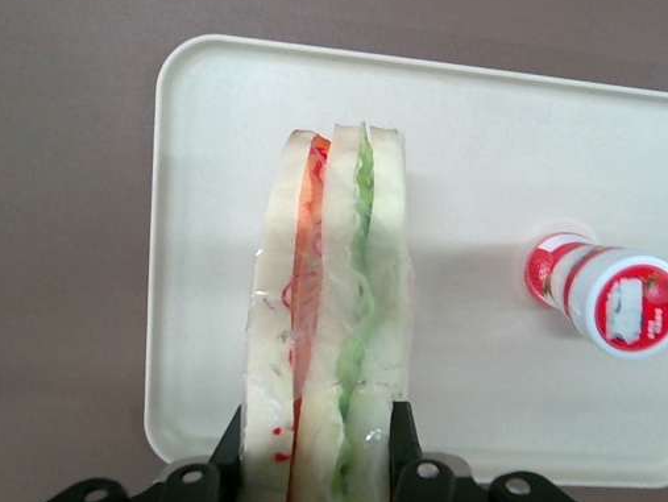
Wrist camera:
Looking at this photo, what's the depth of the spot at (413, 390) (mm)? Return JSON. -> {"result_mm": 332}
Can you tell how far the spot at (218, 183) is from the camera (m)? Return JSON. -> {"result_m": 0.304}
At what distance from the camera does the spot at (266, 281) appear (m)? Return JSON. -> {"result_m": 0.160}
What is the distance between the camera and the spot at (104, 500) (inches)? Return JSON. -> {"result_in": 4.3}
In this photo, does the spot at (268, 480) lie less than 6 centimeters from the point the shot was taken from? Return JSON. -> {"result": false}
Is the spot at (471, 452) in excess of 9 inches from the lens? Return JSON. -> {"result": true}
